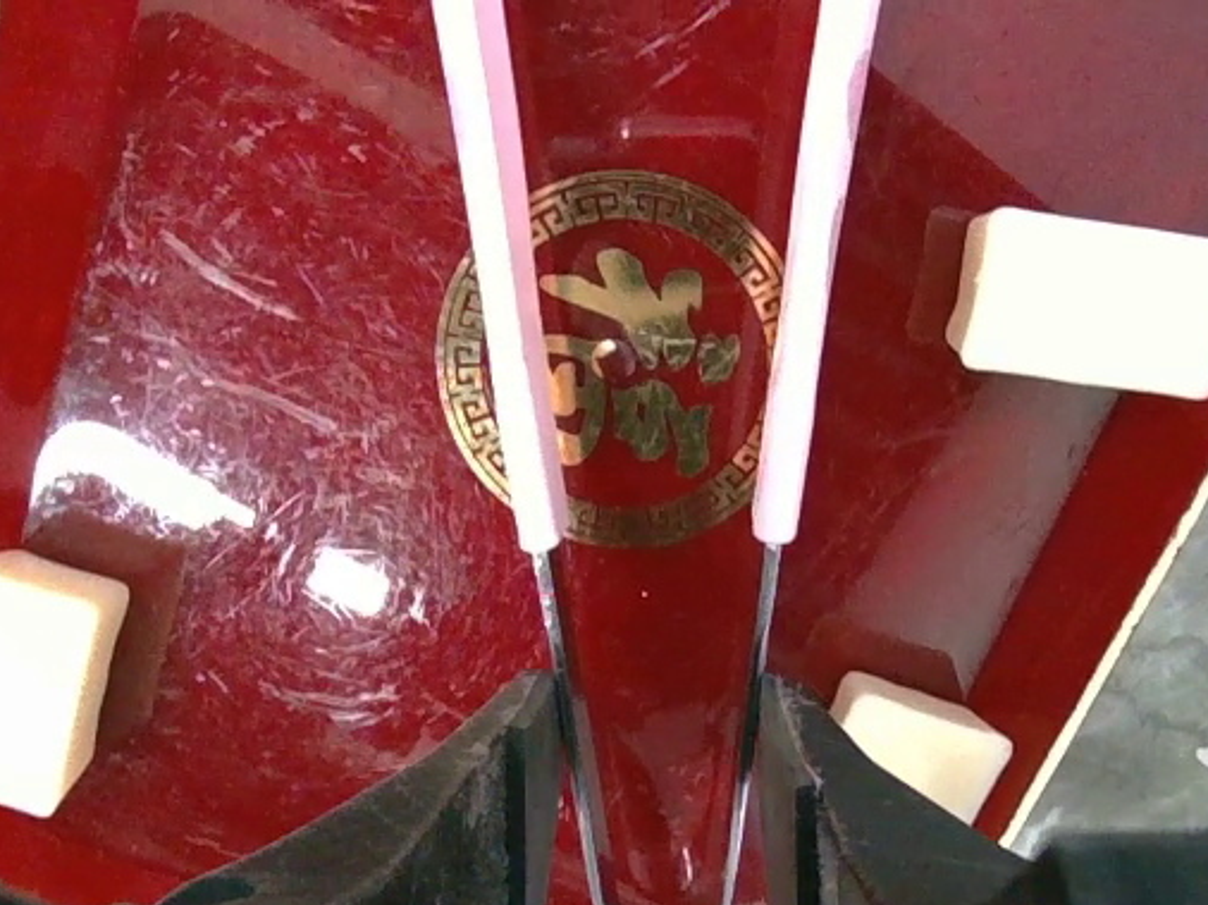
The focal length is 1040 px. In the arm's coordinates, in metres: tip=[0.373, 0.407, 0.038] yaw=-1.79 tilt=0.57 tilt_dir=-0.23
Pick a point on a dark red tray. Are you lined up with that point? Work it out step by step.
Dark red tray: pixel (268, 359)
Going straight down, the gripper lands at: (665, 646)
Offset right in the picture ≈ -0.058 m
Offset up in the picture ≈ 0.046 m
Picture right, in the arm's axes = (cos(yaw), sin(yaw)) = (cos(-1.79), sin(-1.79)) = (-0.217, -0.976)
Picture up, in the arm's axes = (-sin(yaw), cos(yaw)) = (0.976, -0.217)
Move = offset right * picture right + offset up * picture up = -0.058 * (-0.217, -0.976) + 0.046 * (0.976, -0.217) = (0.057, 0.047) m
New position = tip + move = (0.373, 0.407) + (0.057, 0.047) = (0.430, 0.454) m
Distance to move = sqrt(0.057^2 + 0.047^2) = 0.074 m
Lined up (within 0.02 m)? 0.074 >= 0.02, so no
